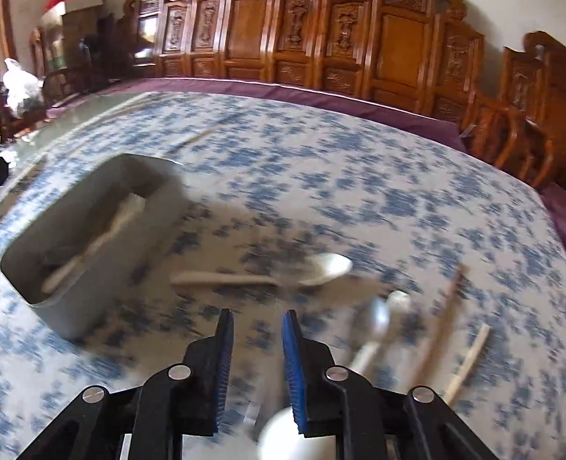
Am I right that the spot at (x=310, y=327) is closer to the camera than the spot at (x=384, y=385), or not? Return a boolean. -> False
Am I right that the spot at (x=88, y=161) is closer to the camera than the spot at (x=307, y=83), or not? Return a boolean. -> True
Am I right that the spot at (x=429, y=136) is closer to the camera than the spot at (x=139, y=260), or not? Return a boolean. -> False
